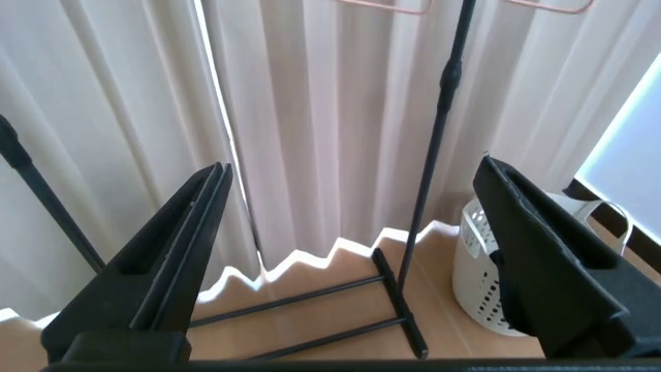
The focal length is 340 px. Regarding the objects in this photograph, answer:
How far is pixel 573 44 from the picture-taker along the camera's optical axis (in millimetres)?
972

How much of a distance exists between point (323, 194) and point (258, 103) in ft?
1.225

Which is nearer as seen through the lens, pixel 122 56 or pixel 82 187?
pixel 122 56

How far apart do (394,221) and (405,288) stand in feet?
0.869

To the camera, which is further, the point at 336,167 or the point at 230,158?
the point at 336,167

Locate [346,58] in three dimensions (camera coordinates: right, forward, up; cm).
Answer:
(4.5, 84.0, 30.9)

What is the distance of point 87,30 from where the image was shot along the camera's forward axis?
2.010 ft

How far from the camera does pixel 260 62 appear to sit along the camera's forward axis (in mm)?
766

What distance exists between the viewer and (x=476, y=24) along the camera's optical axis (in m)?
0.852

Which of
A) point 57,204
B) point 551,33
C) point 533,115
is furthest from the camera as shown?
point 533,115

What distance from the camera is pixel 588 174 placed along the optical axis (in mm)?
1454

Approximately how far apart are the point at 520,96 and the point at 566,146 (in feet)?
1.471

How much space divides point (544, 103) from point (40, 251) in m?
1.561

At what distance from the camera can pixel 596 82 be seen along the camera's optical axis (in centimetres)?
111.0

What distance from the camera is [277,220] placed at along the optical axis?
1.100 meters

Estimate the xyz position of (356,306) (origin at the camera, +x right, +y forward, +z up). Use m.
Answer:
(0.097, 1.159, -0.419)

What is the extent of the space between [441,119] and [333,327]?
30.00 inches

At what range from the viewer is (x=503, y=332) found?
1054mm

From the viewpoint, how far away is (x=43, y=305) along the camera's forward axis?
1073 mm

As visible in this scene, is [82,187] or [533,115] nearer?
[82,187]

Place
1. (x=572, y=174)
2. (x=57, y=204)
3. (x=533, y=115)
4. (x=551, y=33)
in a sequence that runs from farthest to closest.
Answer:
(x=572, y=174) > (x=533, y=115) > (x=551, y=33) > (x=57, y=204)

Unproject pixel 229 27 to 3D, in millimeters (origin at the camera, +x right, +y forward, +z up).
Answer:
(-197, 681, 313)

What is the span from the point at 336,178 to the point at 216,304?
1.966ft
